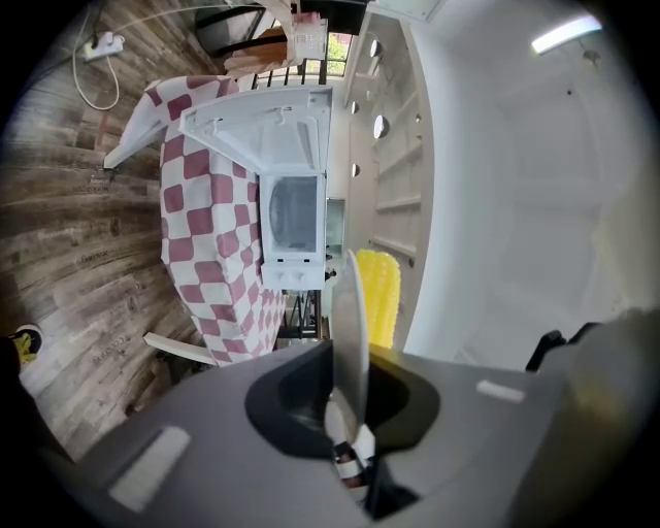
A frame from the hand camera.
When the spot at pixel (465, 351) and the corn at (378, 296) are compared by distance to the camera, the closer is the corn at (378, 296).
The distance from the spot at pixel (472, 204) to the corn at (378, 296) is 2.25 m.
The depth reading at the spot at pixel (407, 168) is 3.49 m.
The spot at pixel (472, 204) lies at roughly 1.44 m from the camera.
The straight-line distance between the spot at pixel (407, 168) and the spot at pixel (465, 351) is 4.36 m.
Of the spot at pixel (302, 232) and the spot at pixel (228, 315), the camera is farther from the spot at pixel (302, 232).
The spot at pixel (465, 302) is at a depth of 1.86 m.
